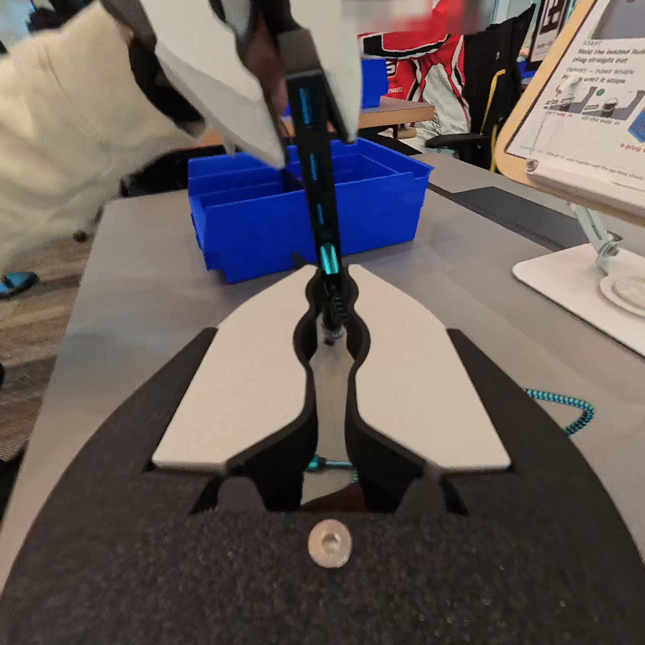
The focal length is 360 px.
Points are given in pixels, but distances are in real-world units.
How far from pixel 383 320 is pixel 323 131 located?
59 millimetres

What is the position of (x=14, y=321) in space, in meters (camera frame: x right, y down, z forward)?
(-1.379, -0.014, 1.669)

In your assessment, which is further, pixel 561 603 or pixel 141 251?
pixel 141 251

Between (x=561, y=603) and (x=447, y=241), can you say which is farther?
(x=447, y=241)

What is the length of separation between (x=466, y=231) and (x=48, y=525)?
0.548 metres

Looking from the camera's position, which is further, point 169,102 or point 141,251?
point 141,251

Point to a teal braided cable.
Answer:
(589,413)

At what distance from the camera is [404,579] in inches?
1.89

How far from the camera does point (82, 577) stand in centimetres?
5.3

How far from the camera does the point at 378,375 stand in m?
0.082

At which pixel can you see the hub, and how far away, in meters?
(317,156), 0.110 meters

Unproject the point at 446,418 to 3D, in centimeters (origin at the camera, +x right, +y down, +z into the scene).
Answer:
(2.5, 1.9, 7.2)

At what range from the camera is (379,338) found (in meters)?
0.091

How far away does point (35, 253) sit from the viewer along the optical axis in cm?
219.7

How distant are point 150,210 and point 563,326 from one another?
65.2 centimetres

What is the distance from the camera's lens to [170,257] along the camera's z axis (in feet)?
1.626

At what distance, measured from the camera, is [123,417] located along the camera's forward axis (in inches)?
2.91

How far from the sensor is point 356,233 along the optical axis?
17.77 inches

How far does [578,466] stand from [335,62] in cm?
13.2
